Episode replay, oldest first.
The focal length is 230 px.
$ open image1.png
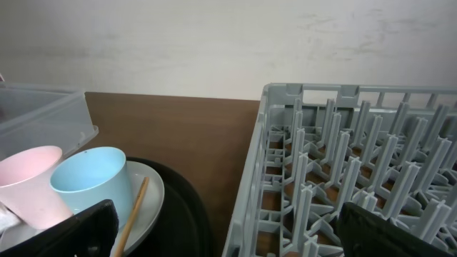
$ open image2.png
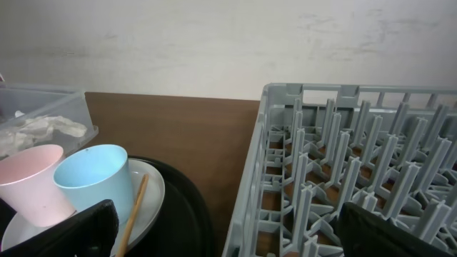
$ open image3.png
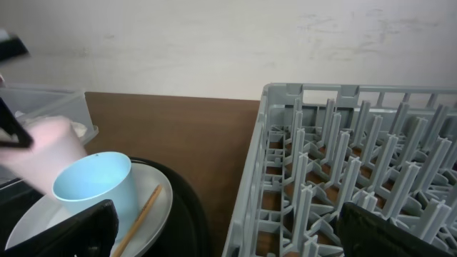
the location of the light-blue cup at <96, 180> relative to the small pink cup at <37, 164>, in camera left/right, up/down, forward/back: 48 mm to the right, 26 mm down and 30 mm forward
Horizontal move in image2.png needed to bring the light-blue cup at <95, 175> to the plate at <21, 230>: left.
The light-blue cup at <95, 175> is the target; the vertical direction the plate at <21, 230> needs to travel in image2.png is up.
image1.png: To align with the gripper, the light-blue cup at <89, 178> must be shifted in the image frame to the right.
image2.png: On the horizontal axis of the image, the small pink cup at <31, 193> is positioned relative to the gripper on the left.
